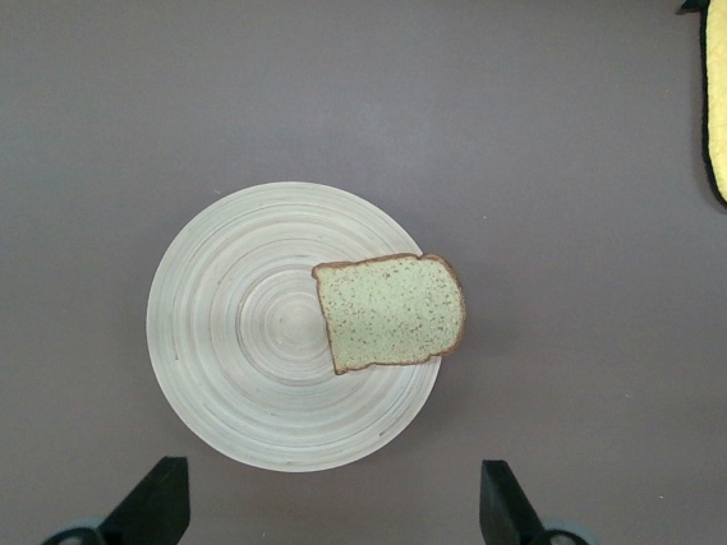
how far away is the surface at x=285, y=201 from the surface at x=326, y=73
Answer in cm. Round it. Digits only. 14
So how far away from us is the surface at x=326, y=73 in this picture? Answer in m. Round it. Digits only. 0.50
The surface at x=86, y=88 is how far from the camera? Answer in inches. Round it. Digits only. 20
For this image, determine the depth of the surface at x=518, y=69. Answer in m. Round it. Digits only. 0.51
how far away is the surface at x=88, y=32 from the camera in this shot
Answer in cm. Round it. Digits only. 50
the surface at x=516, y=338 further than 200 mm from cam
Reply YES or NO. YES
